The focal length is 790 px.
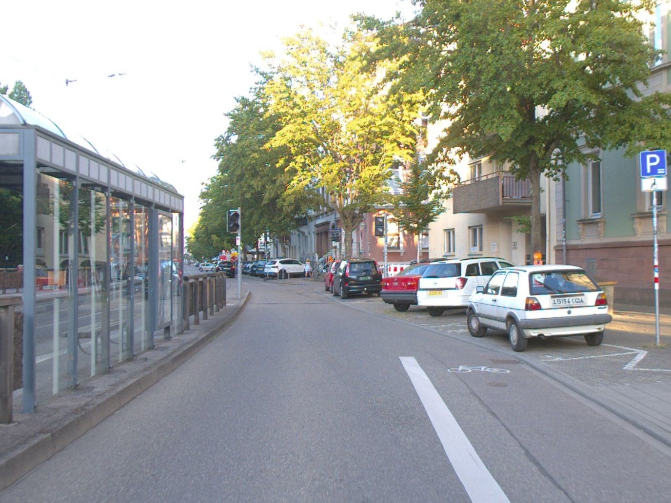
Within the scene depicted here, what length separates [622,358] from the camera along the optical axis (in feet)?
39.8

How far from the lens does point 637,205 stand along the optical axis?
75.3 feet

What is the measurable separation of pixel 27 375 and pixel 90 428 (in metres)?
0.75

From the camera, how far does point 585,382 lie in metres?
9.89

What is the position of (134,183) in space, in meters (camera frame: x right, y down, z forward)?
(-2.83, -0.92, 11.24)

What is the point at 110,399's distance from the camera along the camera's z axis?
8080mm

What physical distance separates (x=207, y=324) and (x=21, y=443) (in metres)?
11.7

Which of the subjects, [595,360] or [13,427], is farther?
[595,360]

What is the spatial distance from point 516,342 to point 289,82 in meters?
30.8

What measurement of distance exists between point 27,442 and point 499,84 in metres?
12.9

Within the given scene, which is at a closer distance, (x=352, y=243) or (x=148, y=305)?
(x=148, y=305)

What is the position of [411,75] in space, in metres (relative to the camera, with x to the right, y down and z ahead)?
(1.78, -3.92, 18.37)

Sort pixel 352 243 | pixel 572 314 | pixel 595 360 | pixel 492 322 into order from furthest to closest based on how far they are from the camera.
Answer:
pixel 352 243, pixel 492 322, pixel 572 314, pixel 595 360

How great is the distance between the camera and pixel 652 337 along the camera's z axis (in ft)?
47.1

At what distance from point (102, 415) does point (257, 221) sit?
59562 mm

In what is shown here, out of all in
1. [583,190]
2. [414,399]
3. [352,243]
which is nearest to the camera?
[414,399]

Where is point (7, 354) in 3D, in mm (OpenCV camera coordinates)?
(-2774, 831, 6810)

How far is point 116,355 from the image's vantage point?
39.4ft

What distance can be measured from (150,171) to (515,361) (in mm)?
7119

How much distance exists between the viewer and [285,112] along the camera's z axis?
39929 mm

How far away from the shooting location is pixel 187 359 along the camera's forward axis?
12416mm

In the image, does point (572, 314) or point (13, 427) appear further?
point (572, 314)

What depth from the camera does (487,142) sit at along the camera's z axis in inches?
784
